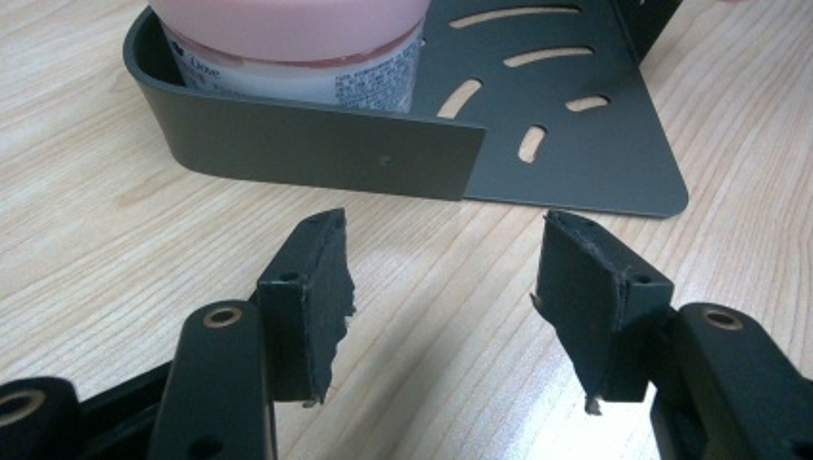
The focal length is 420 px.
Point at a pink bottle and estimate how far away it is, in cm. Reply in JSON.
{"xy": [326, 52], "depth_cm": 12.0}
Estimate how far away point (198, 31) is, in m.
0.116
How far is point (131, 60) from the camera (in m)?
0.133
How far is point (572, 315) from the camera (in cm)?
8.8
